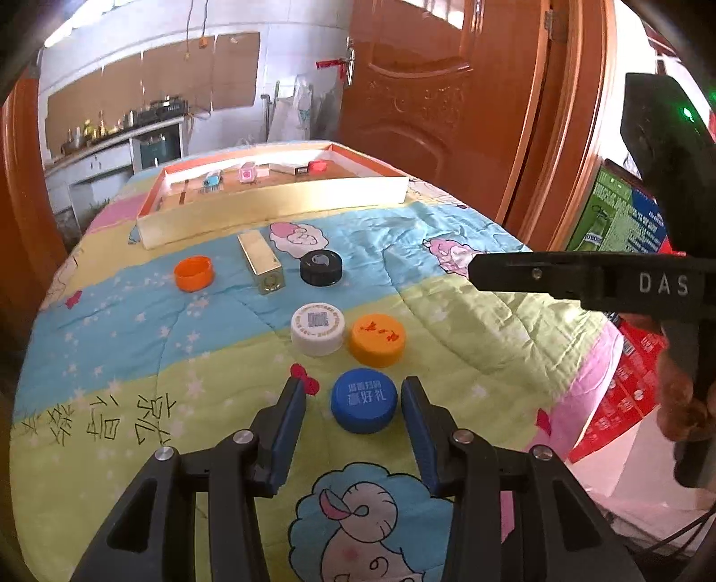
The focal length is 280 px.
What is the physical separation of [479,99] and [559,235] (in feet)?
1.233

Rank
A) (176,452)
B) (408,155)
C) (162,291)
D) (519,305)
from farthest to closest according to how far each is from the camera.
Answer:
(408,155), (519,305), (162,291), (176,452)

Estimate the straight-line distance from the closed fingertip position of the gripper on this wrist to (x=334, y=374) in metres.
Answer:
0.013

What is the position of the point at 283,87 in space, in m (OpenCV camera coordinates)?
(-0.551, -1.743, 1.531)

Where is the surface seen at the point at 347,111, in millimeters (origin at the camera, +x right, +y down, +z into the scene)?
(-31, -837, 919)

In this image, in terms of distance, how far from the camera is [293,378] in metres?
0.114

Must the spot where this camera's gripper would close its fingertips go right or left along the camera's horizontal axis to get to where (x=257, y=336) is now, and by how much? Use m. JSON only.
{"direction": "left", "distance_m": 0.055}

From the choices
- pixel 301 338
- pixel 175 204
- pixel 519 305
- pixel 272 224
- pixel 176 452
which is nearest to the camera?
pixel 176 452

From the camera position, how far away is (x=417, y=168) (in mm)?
738

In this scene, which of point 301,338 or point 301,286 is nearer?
point 301,338

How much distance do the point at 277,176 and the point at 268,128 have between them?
74.26 inches

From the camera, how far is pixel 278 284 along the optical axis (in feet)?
0.580

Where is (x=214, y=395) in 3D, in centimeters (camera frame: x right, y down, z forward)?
(-6.9, 4.0, 11.7)

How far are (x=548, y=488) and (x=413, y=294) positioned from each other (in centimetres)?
15.1

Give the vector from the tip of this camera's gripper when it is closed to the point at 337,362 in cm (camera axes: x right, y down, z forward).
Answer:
(-0.9, -0.9, 1.1)

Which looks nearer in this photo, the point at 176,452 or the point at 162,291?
the point at 176,452

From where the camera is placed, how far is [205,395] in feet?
0.382

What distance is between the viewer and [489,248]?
0.858 ft

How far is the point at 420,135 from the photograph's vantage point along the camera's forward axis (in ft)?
2.210

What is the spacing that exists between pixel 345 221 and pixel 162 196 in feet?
0.868

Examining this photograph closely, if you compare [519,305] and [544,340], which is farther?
[519,305]

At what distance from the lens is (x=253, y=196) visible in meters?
0.227

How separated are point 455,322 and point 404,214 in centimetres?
16.4

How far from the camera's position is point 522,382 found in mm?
140

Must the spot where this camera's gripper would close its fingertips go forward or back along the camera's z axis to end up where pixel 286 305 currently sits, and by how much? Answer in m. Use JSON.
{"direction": "forward", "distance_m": 0.038}

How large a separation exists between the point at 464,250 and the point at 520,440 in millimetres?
185

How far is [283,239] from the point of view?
0.719 feet
